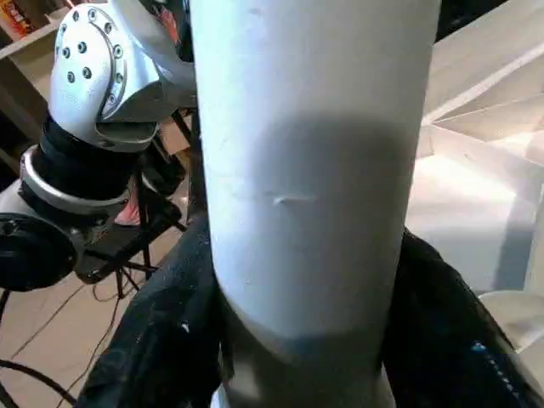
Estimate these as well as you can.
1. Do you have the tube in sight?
Yes
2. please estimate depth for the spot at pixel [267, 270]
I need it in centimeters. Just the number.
6.3
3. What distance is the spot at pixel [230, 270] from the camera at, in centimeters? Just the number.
6.8
